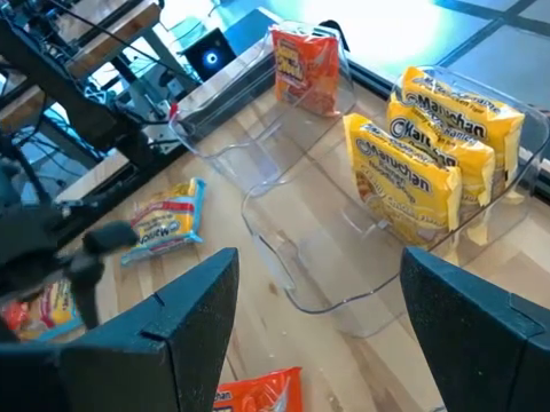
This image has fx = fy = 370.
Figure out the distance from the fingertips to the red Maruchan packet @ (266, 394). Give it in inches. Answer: Roughly 11 inches.
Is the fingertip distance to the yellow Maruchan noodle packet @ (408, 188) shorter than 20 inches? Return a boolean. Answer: True
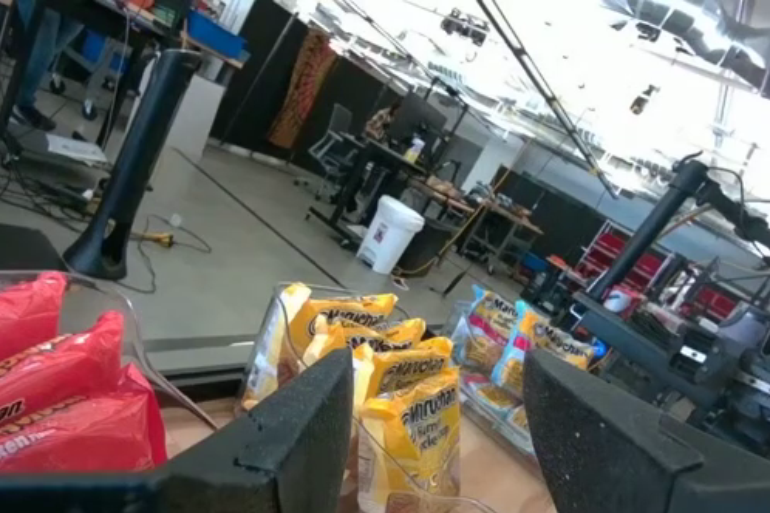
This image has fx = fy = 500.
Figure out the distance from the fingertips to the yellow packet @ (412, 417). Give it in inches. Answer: Roughly 9 inches.
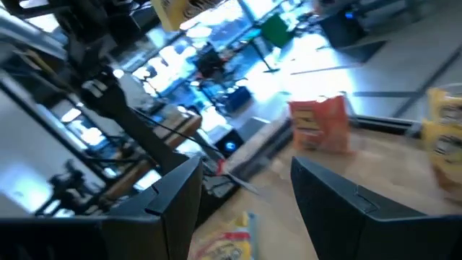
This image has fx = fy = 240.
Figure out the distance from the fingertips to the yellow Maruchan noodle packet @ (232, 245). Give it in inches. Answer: Roughly 15 inches.
